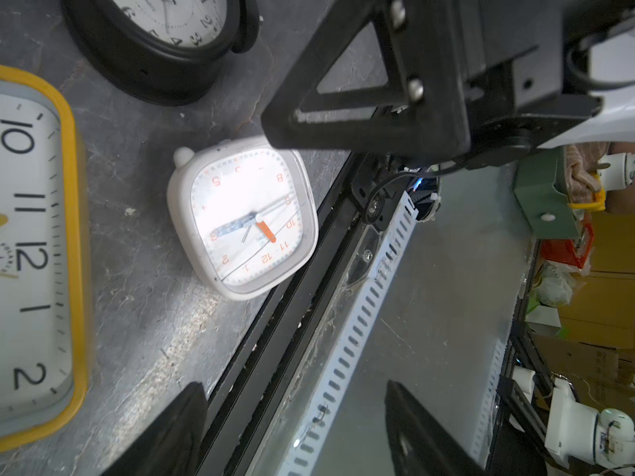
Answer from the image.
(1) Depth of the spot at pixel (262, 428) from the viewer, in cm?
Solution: 21.0
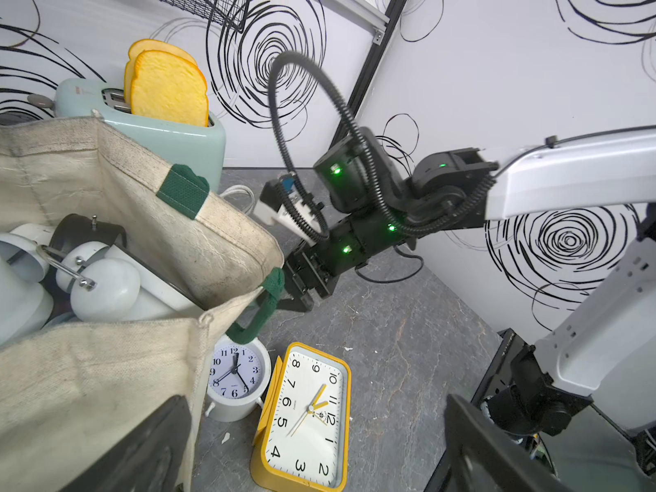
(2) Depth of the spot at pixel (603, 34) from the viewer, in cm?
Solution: 54.0
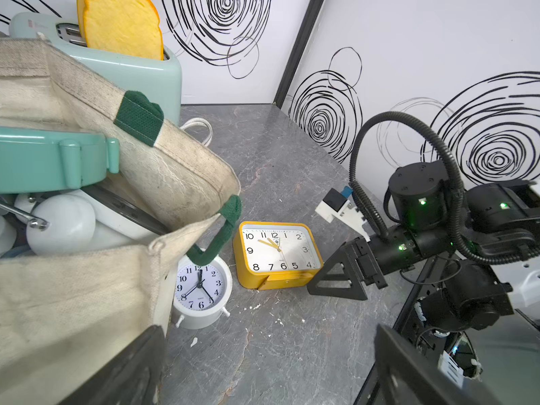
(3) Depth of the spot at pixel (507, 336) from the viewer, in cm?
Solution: 50.6
